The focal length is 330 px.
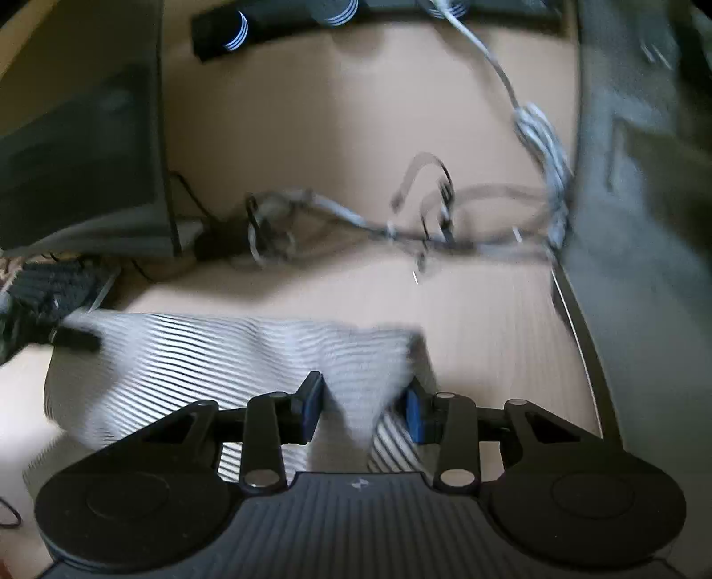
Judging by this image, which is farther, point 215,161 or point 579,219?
point 215,161

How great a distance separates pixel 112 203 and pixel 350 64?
0.308 metres

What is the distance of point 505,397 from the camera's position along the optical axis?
9.19 inches

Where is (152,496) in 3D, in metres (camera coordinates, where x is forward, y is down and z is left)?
(0.045, 0.035, 0.038)

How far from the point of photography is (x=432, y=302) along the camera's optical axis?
0.338 m

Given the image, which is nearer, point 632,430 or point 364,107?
point 632,430

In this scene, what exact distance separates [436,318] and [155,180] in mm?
288

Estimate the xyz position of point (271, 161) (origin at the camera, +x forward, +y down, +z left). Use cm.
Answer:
(42.1, -19.5, 12.4)

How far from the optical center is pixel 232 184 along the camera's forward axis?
1.506 feet

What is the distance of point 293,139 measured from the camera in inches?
15.56

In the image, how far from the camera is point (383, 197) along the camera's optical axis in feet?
1.330

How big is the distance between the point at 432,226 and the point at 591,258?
0.673ft

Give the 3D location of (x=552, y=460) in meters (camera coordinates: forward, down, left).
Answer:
(0.056, 0.033, -0.040)

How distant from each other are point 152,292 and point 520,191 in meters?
0.496

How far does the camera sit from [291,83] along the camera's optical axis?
1.148 ft

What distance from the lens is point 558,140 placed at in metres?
0.288

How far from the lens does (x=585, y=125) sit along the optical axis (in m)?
0.223

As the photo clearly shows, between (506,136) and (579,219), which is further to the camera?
(506,136)

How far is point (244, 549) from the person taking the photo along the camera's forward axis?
0.125 ft

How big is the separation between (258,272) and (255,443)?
0.369 metres

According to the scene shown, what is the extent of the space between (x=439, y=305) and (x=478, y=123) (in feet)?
0.703

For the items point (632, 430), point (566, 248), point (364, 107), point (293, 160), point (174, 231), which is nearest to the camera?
point (632, 430)

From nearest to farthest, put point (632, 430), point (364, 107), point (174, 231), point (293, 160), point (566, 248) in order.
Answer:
1. point (632, 430)
2. point (174, 231)
3. point (566, 248)
4. point (364, 107)
5. point (293, 160)
